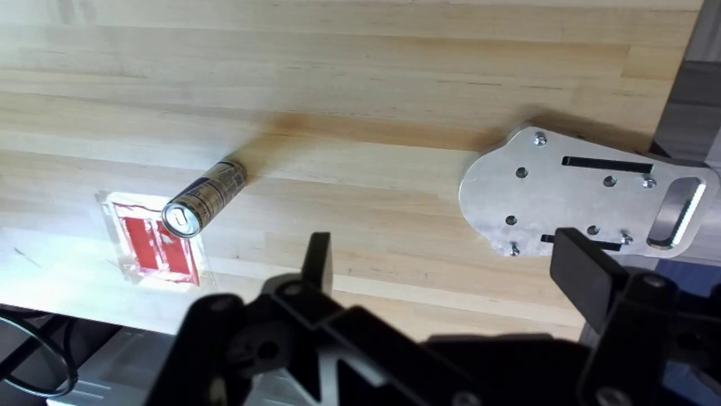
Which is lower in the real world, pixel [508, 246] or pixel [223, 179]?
It's pixel [508, 246].
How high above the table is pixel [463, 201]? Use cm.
It's 1.7 cm up.
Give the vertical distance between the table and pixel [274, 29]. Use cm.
Its height is 0.0 cm.
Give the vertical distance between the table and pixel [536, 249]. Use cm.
It's 1.6 cm up.
